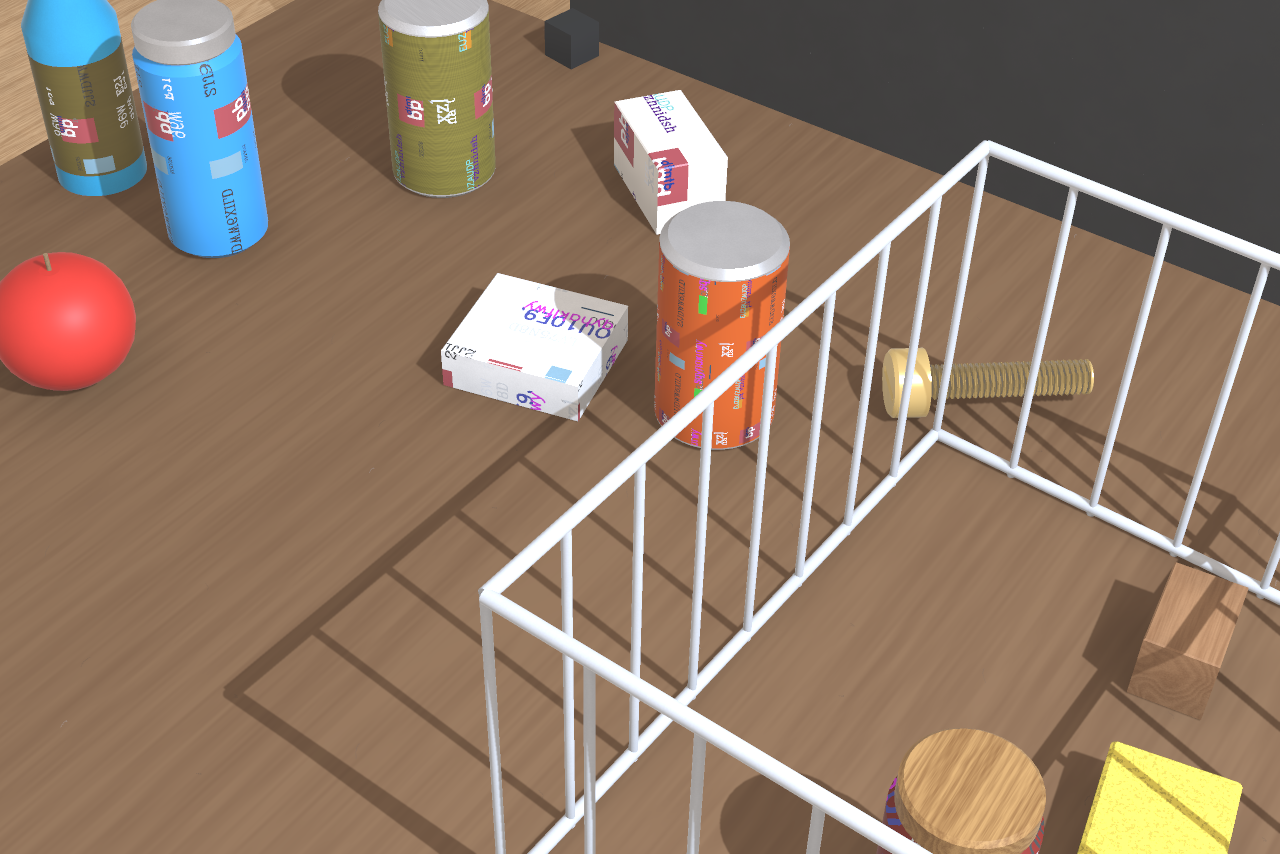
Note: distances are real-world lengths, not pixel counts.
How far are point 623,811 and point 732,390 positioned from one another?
241 mm

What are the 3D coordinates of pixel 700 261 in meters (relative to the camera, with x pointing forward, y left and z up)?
(0.876, -0.030, 0.082)

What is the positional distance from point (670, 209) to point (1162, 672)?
16.86 inches

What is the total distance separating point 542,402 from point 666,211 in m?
0.182

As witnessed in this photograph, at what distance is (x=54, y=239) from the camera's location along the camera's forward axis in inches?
42.63

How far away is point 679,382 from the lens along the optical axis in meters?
0.926

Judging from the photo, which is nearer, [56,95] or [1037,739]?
[1037,739]

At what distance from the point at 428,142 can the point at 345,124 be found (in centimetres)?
11.7

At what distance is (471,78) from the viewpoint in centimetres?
107.0

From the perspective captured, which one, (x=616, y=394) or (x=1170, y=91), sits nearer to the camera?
(x=616, y=394)

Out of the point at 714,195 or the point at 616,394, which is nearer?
the point at 616,394

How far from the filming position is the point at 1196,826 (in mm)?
747

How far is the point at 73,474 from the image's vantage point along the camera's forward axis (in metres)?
0.931

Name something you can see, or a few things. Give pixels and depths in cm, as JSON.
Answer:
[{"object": "box", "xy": [667, 155], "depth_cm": 107.5}]

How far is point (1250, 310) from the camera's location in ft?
2.604

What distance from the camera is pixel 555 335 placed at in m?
0.981

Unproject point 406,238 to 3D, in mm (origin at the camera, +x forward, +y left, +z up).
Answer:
(1090, 144, 116)

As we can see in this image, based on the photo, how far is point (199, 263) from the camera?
106.8 cm
